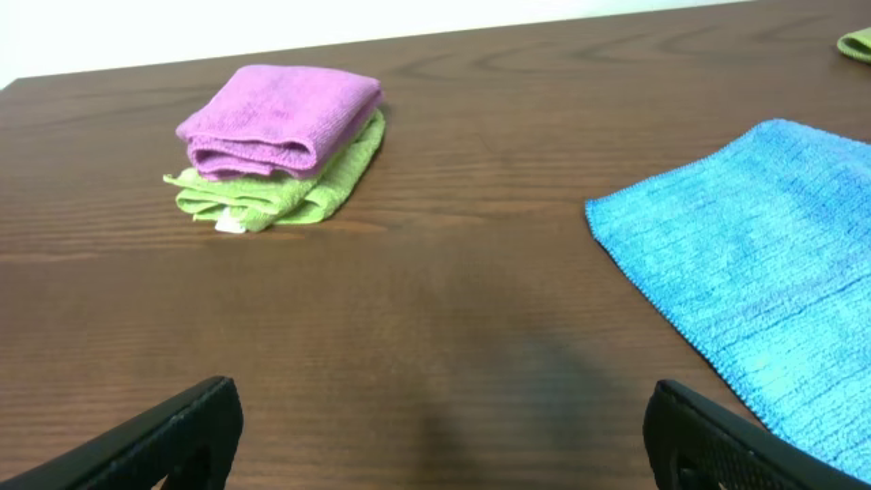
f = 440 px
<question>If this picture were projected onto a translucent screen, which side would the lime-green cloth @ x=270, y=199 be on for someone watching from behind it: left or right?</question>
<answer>right</answer>
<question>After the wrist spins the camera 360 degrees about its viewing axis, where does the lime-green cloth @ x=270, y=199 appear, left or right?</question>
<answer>left</answer>
